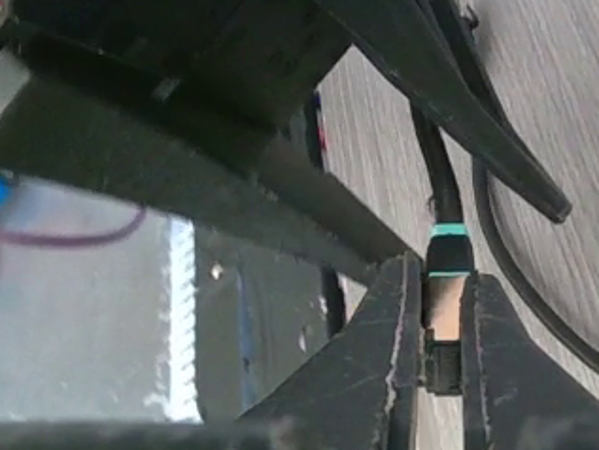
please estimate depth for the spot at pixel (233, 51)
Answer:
0.202 m.
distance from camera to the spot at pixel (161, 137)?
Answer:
0.176 m.
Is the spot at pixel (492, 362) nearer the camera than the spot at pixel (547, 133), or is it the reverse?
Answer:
The spot at pixel (492, 362).
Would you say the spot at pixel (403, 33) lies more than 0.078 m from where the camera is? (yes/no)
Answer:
Yes.
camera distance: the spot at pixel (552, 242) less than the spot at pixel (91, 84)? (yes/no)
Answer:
No.
